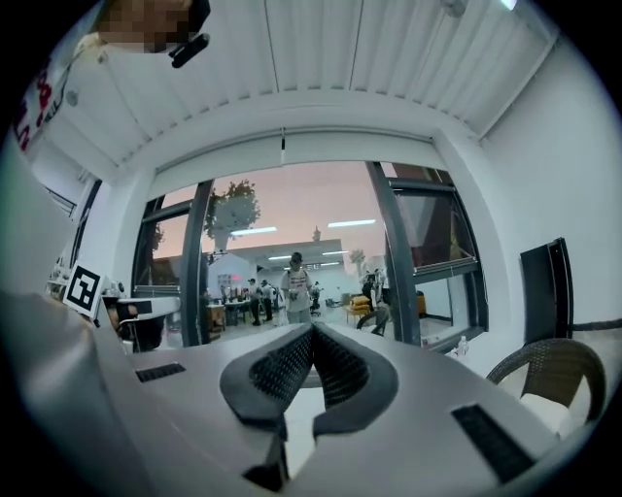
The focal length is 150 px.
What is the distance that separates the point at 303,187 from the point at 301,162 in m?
0.26

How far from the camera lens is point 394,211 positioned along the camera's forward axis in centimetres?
109.9

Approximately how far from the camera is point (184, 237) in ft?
3.46

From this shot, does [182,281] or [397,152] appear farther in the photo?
[397,152]

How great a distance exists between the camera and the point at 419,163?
3.843 ft

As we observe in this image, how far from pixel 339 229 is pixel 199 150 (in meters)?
1.79

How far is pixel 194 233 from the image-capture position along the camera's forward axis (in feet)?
3.54

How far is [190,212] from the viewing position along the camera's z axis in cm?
111.0

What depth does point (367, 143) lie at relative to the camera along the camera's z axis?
1.22 m

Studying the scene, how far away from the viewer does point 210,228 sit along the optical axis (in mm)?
1226

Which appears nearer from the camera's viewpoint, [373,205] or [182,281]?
[182,281]

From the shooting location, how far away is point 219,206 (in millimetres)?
1297

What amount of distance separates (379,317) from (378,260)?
461mm

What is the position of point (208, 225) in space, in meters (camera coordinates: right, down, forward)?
(-0.998, -0.235, 1.203)

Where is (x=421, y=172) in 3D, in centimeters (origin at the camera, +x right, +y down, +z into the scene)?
(110.8, -81.2, 121.6)

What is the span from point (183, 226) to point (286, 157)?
46.35 inches
